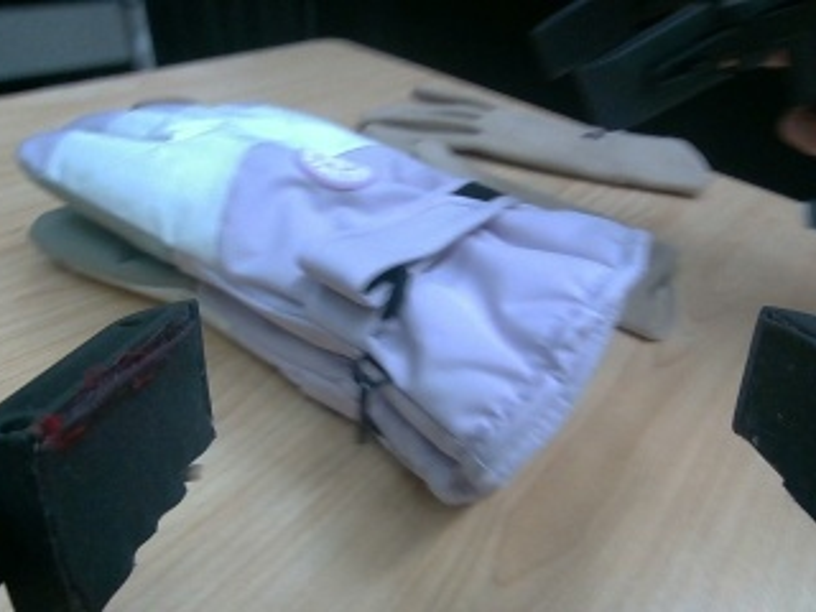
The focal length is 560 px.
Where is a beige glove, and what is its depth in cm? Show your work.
Pixel: (549, 144)
Edge pixels: (373, 110), (708, 166)
Size in pixels = √((708 − 373)² + (166 − 110)²) = 340 px
Actual size ≈ 24.5 cm
Depth = focal length × actual size / size in pixels = 560 × 24.5 / 340 = 40.4 cm
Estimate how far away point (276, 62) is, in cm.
53.0
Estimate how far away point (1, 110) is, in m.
0.389
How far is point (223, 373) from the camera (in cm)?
21.8
